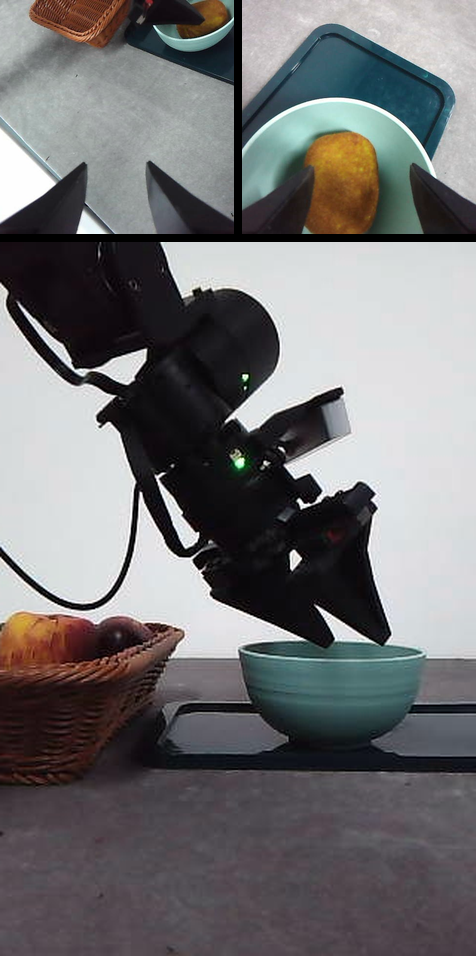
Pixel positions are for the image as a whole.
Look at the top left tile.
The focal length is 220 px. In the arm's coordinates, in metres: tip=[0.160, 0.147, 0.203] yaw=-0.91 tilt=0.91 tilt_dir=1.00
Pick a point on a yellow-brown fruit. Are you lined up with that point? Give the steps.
Yellow-brown fruit: at (214, 14)
Going straight down, the gripper lands at: (172, 202)
Offset right in the picture ≈ 0.089 m
Offset up in the picture ≈ 0.226 m
Picture right, in the arm's axes = (cos(yaw), sin(yaw)) = (cos(-0.91), sin(-0.91)) = (0.614, -0.790)
Picture up, in the arm's axes = (-sin(yaw), cos(yaw)) = (0.790, 0.614)
Move = offset right * picture right + offset up * picture up = 0.089 * (0.614, -0.790) + 0.226 * (0.790, 0.614) = (0.233, 0.068) m
Goal = tip + move = (0.160, 0.147) + (0.233, 0.068) = (0.393, 0.215) m
Length of the move = sqrt(0.233^2 + 0.068^2) = 0.243 m
Lined up (within 0.02 m)? 0.243 >= 0.02, so no
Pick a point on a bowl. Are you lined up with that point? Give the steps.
Bowl: at (199, 41)
Going straight down, the gripper lands at: (172, 202)
Offset right in the picture ≈ 0.064 m
Offset up in the picture ≈ 0.186 m
Picture right, in the arm's axes = (cos(yaw), sin(yaw)) = (cos(-0.91), sin(-0.91)) = (0.614, -0.790)
Picture up, in the arm's axes = (-sin(yaw), cos(yaw)) = (0.790, 0.614)
Move = offset right * picture right + offset up * picture up = 0.064 * (0.614, -0.790) + 0.186 * (0.790, 0.614) = (0.186, 0.064) m
Goal = tip + move = (0.160, 0.147) + (0.186, 0.064) = (0.346, 0.211) m
Length of the move = sqrt(0.186^2 + 0.064^2) = 0.197 m
Lined up (within 0.02 m)? 0.197 >= 0.02, so no
